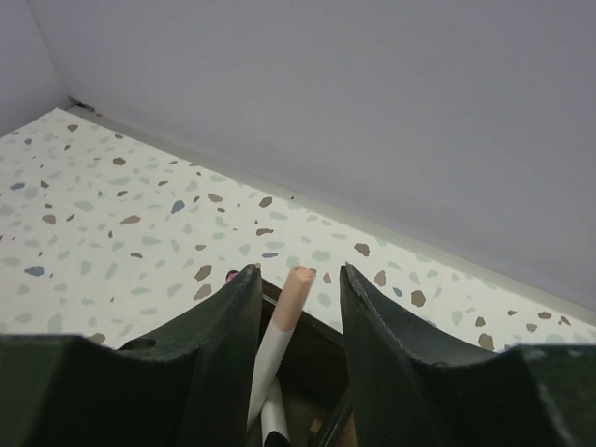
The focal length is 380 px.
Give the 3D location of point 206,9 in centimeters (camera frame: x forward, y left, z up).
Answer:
(39.5, 9.5, 22.2)

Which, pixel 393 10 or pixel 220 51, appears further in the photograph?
pixel 220 51

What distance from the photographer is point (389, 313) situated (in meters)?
0.10

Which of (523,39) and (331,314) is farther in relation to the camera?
(331,314)

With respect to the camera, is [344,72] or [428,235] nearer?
[344,72]

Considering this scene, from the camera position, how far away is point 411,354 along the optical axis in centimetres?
6.5

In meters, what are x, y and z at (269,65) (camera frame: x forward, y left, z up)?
(0.401, 0.030, 0.166)

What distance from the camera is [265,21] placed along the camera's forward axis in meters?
0.37

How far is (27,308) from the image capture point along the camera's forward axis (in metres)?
0.35

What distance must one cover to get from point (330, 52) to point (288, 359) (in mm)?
281

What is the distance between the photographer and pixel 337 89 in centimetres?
38.1

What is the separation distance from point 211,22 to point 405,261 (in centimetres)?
32.6

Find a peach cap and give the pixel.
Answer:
(286, 325)

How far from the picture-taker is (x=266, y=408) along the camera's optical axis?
0.637 ft

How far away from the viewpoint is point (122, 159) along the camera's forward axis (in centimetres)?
50.2

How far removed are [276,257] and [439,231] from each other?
187 mm

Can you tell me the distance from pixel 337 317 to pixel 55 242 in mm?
305

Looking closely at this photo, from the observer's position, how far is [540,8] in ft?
0.87
